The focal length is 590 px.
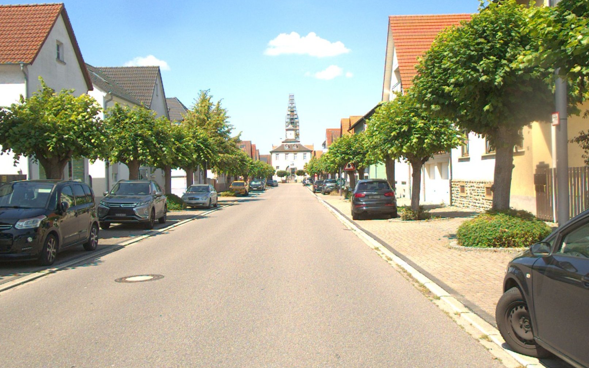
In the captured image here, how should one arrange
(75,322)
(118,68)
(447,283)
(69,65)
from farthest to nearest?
1. (118,68)
2. (69,65)
3. (447,283)
4. (75,322)

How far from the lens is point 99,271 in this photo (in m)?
10.7

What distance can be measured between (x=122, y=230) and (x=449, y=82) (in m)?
12.4

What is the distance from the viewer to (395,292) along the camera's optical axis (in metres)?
8.35

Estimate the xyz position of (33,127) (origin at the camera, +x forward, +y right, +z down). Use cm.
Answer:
(1617, -718, -146)

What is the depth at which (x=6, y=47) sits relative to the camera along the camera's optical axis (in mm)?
23751

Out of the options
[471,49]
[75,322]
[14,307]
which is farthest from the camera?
[471,49]

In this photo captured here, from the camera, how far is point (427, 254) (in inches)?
485

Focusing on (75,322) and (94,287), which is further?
(94,287)

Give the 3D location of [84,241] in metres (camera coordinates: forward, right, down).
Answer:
(13.39, -4.78, 1.25)

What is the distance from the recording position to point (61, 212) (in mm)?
12235

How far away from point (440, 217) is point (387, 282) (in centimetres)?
1345

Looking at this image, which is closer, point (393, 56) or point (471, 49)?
point (471, 49)

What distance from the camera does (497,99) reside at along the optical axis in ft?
38.9

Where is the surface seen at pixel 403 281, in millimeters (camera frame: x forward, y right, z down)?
(9340, 1723, 1474)

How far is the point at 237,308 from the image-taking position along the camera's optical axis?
710cm

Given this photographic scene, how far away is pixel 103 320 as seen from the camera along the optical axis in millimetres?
6689

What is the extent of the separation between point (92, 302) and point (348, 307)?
3.41m

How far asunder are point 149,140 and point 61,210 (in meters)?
12.4

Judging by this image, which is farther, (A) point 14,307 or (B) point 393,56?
(B) point 393,56

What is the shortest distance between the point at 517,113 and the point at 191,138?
29071 millimetres

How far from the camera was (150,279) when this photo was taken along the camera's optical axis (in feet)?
31.1

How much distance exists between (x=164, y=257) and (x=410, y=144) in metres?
11.3
